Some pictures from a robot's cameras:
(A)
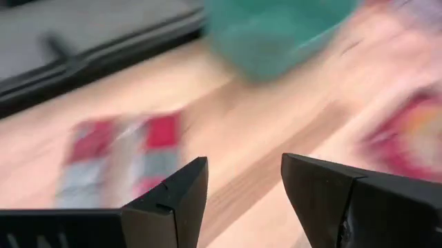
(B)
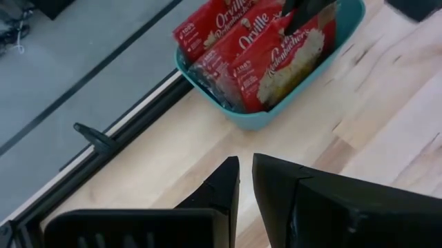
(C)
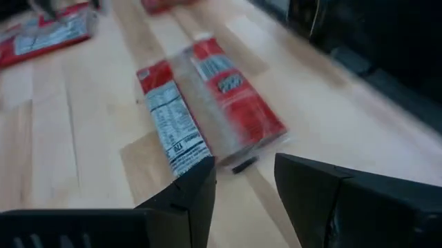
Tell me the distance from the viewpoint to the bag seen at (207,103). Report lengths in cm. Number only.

21.2

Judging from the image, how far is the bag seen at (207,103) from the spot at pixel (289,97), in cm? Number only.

8.0

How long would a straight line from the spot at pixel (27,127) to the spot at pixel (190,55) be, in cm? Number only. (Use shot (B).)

180.3

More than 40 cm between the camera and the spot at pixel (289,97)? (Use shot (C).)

no

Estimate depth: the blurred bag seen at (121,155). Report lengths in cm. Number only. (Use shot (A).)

21.3

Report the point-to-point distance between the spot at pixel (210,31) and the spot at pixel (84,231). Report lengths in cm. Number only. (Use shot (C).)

30.0

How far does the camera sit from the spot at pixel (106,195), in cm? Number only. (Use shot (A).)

19.0

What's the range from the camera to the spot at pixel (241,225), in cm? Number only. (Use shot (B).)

25.7

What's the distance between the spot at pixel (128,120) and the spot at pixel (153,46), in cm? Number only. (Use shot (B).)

139.9

